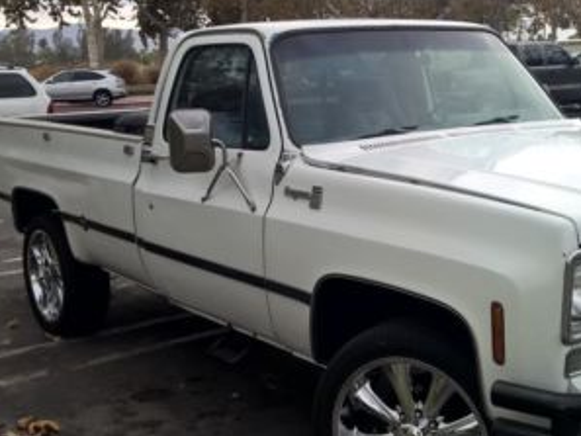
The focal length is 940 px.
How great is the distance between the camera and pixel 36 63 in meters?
69.1

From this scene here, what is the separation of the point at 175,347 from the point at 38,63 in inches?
2611

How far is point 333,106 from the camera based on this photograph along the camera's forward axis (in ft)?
13.8

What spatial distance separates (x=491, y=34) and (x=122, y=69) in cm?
4478

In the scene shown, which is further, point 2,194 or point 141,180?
point 2,194

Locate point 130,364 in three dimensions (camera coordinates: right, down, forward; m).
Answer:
(-0.98, 0.89, 5.77)

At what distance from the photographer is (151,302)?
721 cm

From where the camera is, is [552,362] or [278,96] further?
[278,96]

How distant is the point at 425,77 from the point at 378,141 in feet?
2.05

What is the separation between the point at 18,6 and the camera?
4786 cm

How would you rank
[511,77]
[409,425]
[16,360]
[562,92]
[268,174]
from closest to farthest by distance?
[409,425] → [268,174] → [511,77] → [16,360] → [562,92]

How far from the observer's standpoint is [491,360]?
3007mm

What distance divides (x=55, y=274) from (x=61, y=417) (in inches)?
58.5

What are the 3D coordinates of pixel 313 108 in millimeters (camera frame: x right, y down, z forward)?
(105, -491, 4190)

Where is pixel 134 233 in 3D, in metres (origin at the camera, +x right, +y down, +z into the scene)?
(-0.85, 0.08, 5.13)

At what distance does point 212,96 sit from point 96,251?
1.47 m

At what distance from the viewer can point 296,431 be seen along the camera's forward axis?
468 centimetres

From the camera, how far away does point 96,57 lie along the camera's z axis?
1822 inches

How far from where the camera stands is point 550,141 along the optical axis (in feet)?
13.6

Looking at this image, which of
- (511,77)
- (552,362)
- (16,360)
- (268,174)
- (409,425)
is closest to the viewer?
(552,362)

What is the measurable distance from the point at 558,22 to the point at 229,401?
3394cm

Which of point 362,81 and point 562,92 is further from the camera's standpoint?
point 562,92

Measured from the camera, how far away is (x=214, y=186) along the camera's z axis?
4.37 meters
